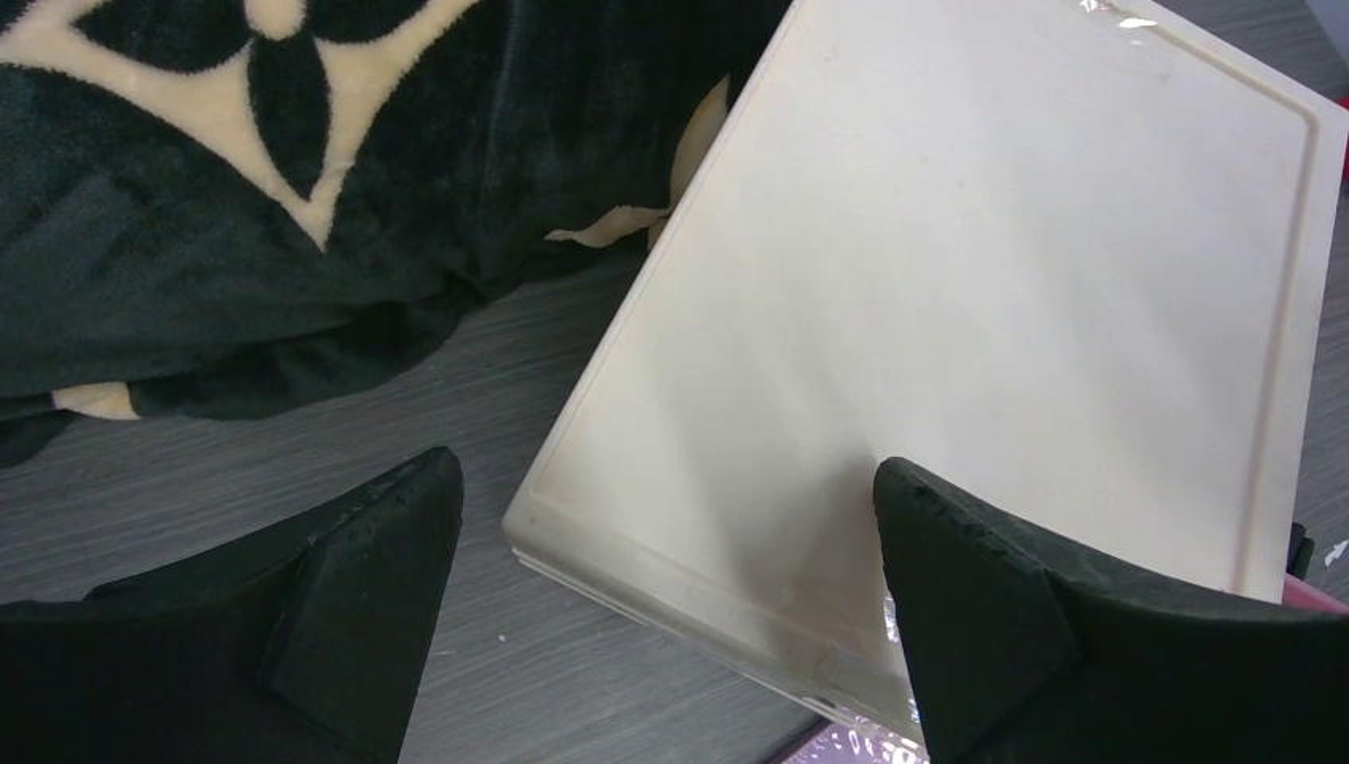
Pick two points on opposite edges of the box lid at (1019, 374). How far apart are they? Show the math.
Real size ≈ 16.7 cm
Edges: (680, 204), (1291, 511)
Apparent size = √((1291 − 680)² + (511 − 204)²) = 684 px
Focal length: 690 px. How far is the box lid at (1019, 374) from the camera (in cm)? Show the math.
Depth = focal length × real size ÷ apparent size = 690 × 16.7 ÷ 684 = 16.8 cm
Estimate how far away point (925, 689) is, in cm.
11.7
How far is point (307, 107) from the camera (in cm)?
23.6
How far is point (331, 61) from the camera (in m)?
0.230
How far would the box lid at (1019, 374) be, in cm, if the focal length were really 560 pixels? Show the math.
Depth = focal length × real size ÷ apparent size = 560 × 16.7 ÷ 684 = 13.7 cm
